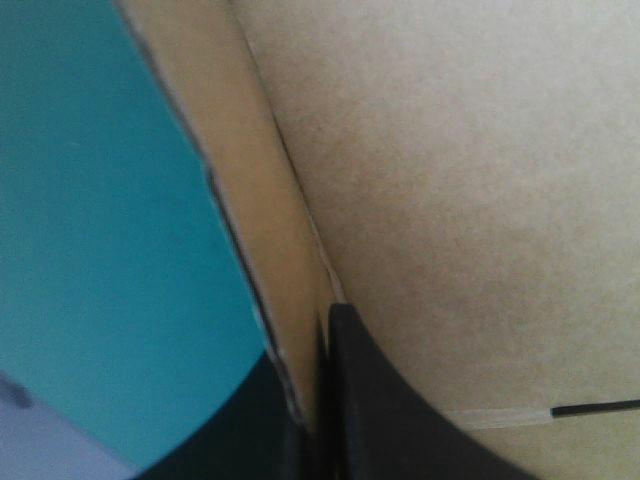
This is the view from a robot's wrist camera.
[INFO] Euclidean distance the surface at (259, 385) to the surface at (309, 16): 11 centimetres.
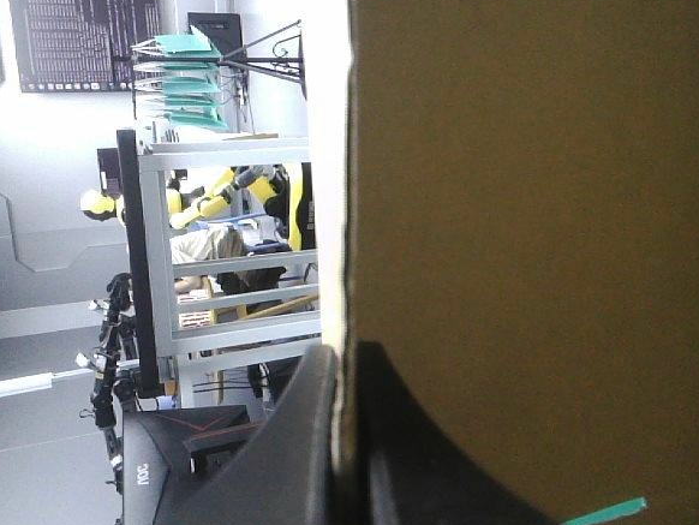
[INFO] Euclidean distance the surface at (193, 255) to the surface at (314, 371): 325 centimetres.
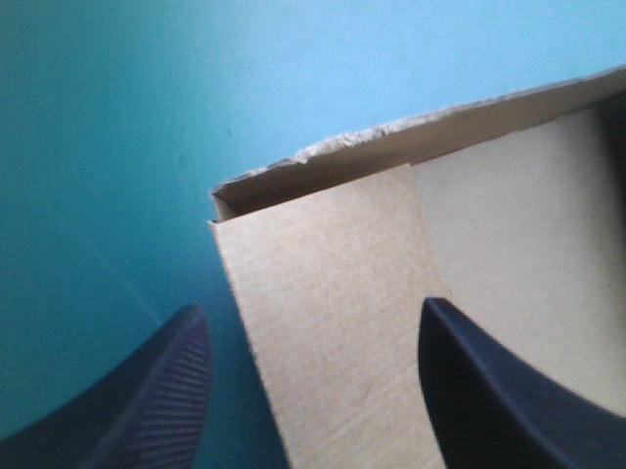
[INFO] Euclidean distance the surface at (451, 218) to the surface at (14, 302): 26 centimetres.
